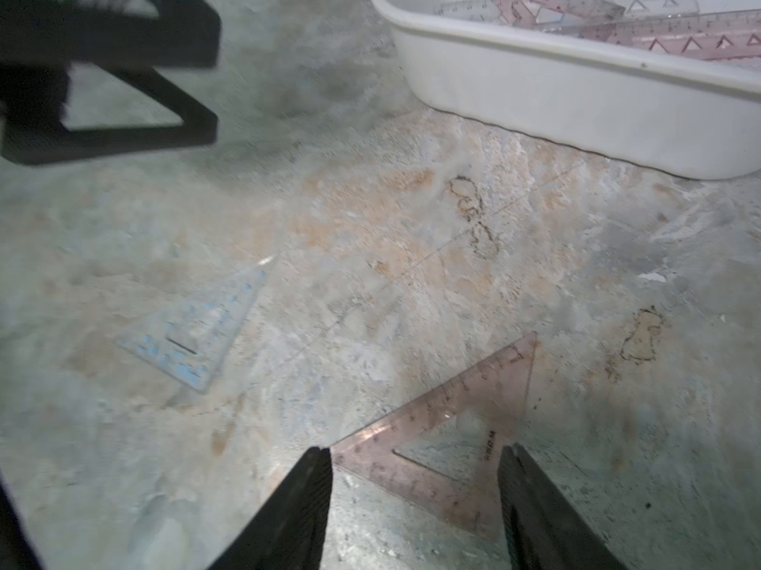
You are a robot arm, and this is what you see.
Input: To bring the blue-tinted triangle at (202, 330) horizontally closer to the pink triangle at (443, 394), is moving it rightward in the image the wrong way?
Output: no
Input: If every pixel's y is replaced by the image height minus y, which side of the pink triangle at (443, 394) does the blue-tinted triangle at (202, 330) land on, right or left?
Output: left
